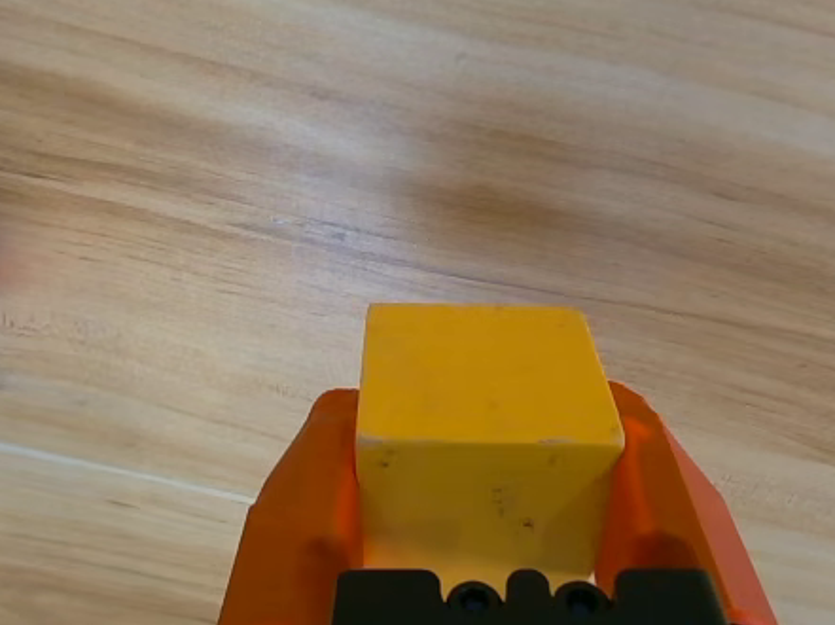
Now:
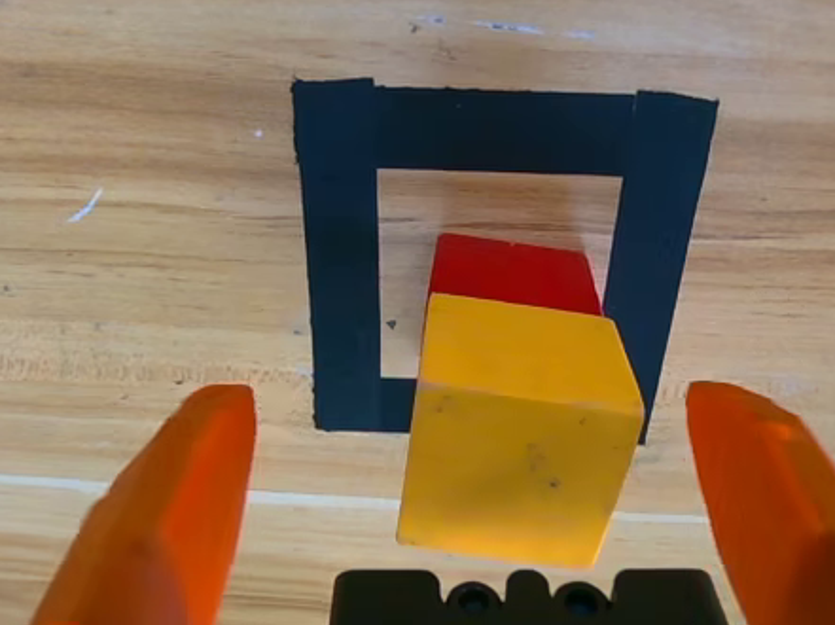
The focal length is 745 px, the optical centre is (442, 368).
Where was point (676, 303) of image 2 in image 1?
out of view
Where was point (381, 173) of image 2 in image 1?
out of view
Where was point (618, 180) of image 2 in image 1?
out of view
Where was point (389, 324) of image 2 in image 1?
out of view
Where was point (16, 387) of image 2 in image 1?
out of view
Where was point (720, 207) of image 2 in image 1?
[2, 141]
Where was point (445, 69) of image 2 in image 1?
out of view
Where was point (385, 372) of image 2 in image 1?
out of view
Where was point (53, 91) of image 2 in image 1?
out of view
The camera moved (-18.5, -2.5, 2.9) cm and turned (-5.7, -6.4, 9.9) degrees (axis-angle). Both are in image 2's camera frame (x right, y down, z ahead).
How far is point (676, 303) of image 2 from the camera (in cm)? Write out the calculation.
In image 1: out of view, so can't triangulate
Depth by eye ≈ 20.5 cm
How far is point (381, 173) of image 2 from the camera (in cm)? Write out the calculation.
In image 1: out of view, so can't triangulate
Depth by eye ≈ 19.0 cm
